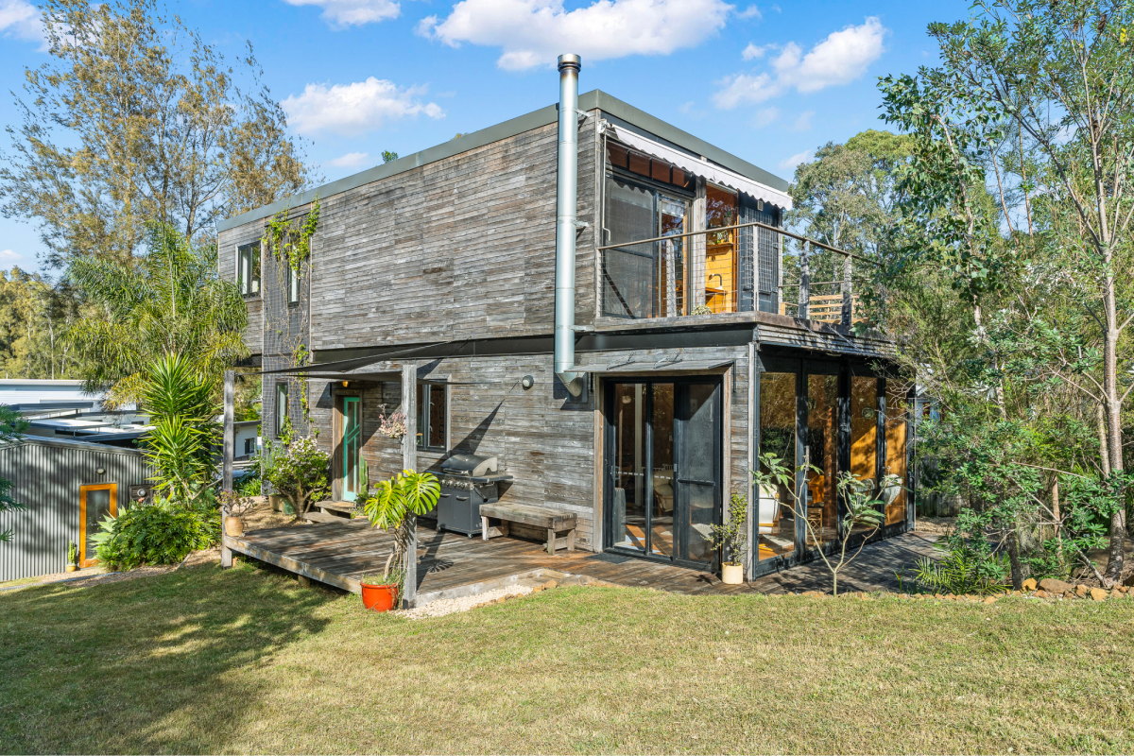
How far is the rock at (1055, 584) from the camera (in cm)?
646.1
